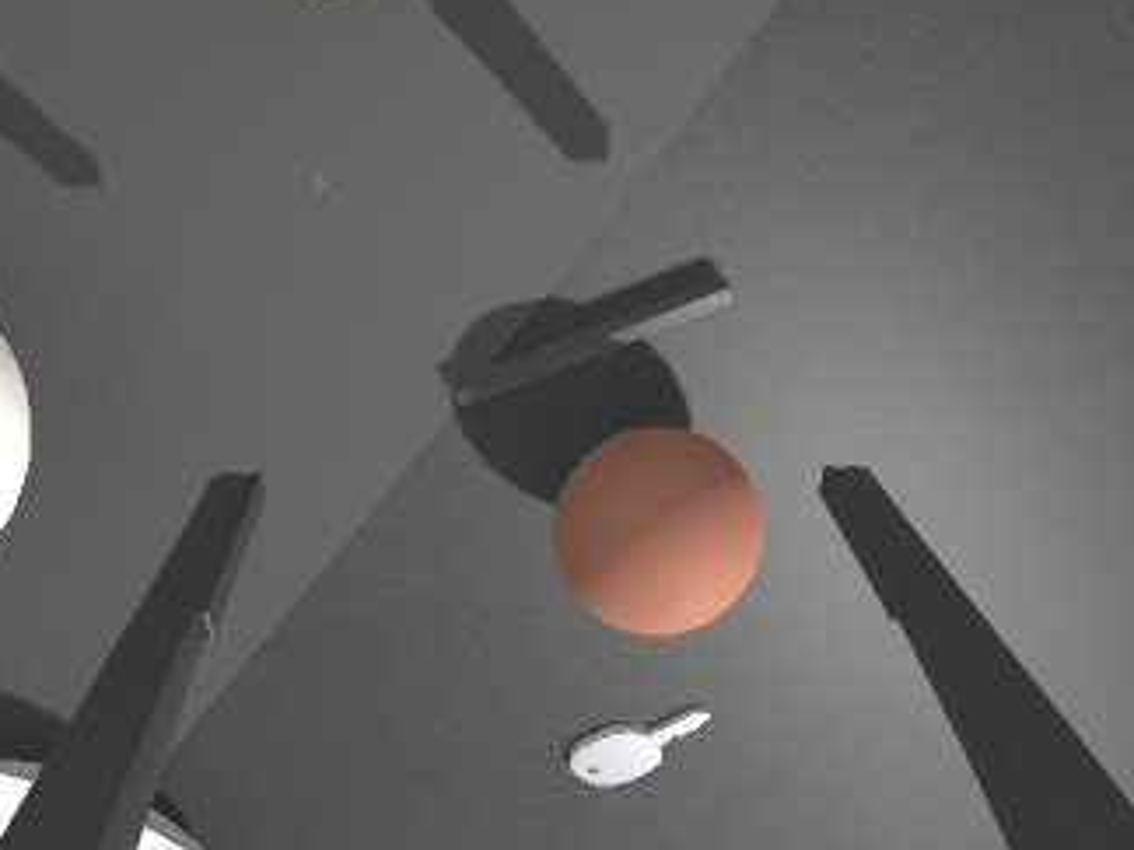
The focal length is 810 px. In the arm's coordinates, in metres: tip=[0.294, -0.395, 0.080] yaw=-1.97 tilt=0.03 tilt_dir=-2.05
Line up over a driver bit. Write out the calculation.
Driver bit: at (593, 341)
Going straight down, the gripper lands at: (526, 353)
Error right in the image ~ 0.012 m
Error up in the image ~ 0.004 m
Image right, in the arm's axes = (cos(yaw), sin(yaw)) = (cos(-1.97), sin(-1.97)) = (-0.389, -0.921)
Image up, in the arm's axes = (-sin(yaw), cos(yaw)) = (0.921, -0.389)
Move = error right * image right + error up * image up = 0.012 * (-0.389, -0.921) + 0.004 * (0.921, -0.389) = (-0.001, -0.013) m
New position = tip + move = (0.294, -0.395) + (-0.001, -0.013) = (0.293, -0.408) m
Length of the move = sqrt((-0.001)**2 + (-0.013)**2) = 0.013 m
Lined up before the move (within 0.02 m)? 0.013 < 0.02, so yes
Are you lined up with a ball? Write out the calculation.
Ball: at (659, 529)
Going straight down, the gripper lands at: (526, 353)
Error right in the image ~ 0.021 m
Error up in the image ~ -0.019 m
Image right, in the arm's axes = (cos(yaw), sin(yaw)) = (cos(-1.97), sin(-1.97)) = (-0.389, -0.921)
Image up, in the arm's axes = (-sin(yaw), cos(yaw)) = (0.921, -0.389)
Move = error right * image right + error up * image up = 0.021 * (-0.389, -0.921) + (-0.019) * (0.921, -0.389) = (-0.026, -0.012) m
New position = tip + move = (0.294, -0.395) + (-0.026, -0.012) = (0.268, -0.407) m
Length of the move = sqrt((-0.026)**2 + (-0.012)**2) = 0.029 m
Lined up (within 0.02 m)? 0.029 >= 0.02, so no
